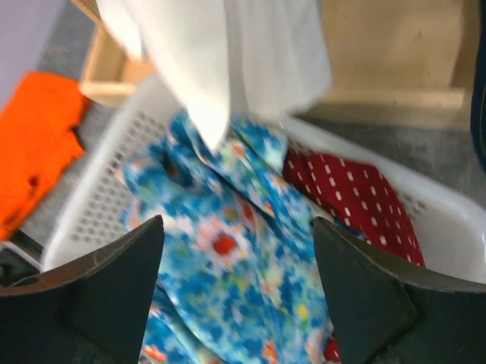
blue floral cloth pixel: (228, 265)
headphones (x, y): no headphones visible
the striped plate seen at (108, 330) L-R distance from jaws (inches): no striped plate in view
